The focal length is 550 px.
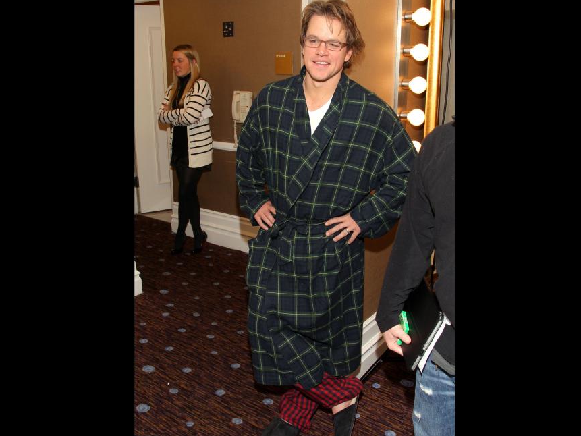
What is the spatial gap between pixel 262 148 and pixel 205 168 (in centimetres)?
236

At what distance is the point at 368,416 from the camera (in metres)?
2.38

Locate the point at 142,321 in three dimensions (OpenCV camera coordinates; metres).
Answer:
(-0.89, 0.62, 3.30)

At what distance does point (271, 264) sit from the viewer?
2007 millimetres

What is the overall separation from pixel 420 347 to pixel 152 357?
197cm

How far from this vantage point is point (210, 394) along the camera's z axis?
8.33ft

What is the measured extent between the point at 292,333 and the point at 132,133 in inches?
64.0

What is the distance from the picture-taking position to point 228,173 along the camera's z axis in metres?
4.58

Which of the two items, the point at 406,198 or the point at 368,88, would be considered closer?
the point at 406,198

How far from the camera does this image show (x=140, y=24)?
5162mm

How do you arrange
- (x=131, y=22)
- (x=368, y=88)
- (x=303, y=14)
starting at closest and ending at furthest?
(x=131, y=22), (x=303, y=14), (x=368, y=88)

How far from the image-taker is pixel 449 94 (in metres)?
2.49

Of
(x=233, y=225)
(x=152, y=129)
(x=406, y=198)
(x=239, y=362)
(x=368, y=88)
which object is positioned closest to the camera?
(x=406, y=198)

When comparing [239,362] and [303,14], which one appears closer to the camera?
[303,14]

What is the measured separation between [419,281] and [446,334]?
0.17 metres

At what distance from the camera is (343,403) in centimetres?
220

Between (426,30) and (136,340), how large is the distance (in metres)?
2.21

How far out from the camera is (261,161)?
2.14 metres

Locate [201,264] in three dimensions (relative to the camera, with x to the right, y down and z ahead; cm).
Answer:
(-69, 36, 428)

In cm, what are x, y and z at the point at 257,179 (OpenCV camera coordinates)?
(-13, -15, 220)

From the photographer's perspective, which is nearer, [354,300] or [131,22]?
[131,22]

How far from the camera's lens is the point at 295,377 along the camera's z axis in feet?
6.77

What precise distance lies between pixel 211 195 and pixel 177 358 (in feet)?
6.88
